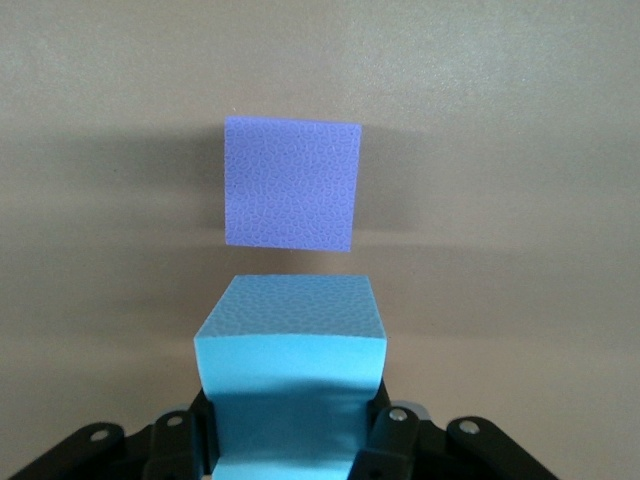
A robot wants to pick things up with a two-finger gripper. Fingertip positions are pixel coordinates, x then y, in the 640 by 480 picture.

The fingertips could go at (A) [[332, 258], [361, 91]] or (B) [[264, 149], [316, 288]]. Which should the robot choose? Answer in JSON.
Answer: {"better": "A", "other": "finger_hits_object"}

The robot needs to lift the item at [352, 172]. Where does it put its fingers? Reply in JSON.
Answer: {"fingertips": [[216, 171], [372, 182]]}

